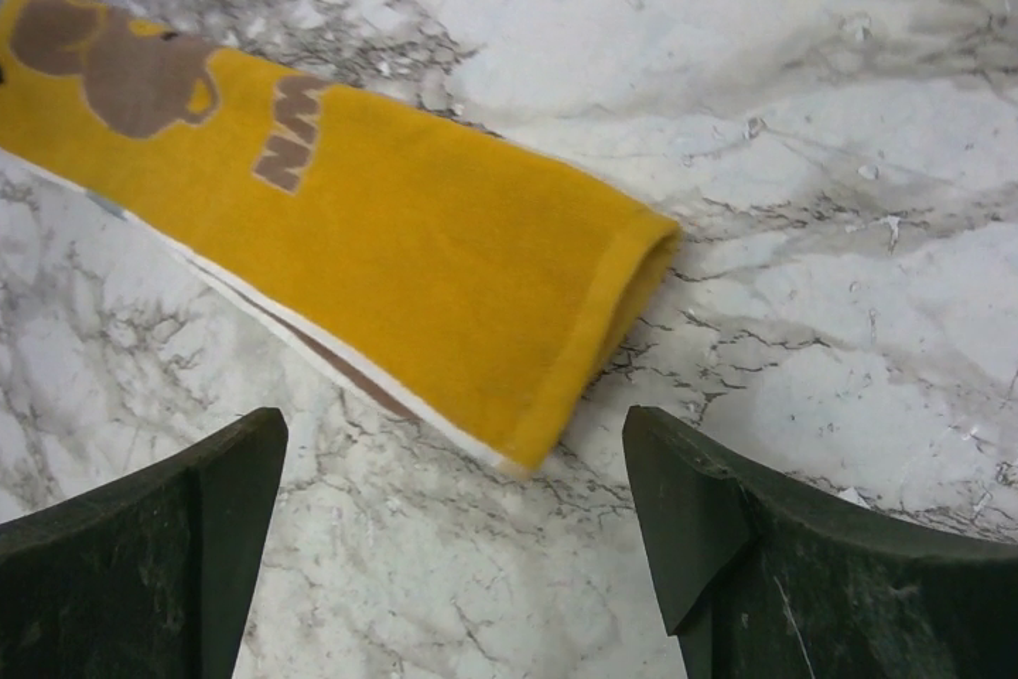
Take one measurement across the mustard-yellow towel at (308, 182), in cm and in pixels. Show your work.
Physical span ≈ 12.7 cm
Endpoints: (243, 306), (357, 90)
Apparent span = √((357 − 243)² + (306 − 90)²) = 244 px
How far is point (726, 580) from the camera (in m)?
0.091
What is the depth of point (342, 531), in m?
0.286
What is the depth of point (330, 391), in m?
0.301
